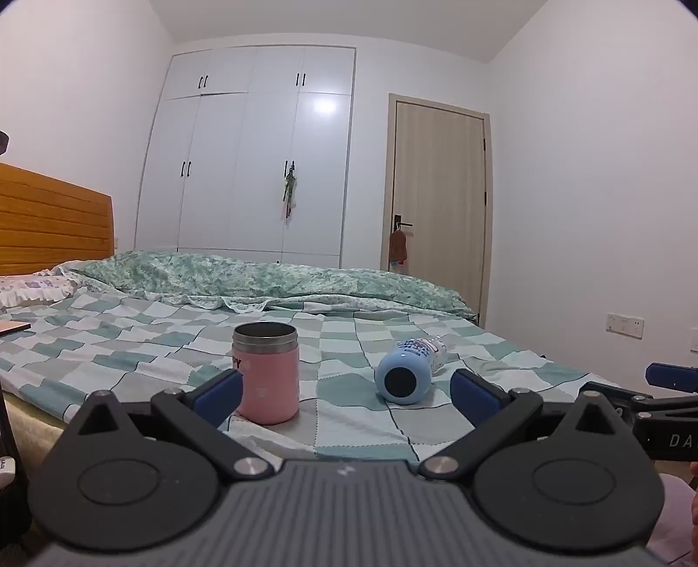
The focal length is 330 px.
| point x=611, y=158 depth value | 1.15 m |
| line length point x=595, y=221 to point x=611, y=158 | 0.36 m |
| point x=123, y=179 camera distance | 1.93 m |
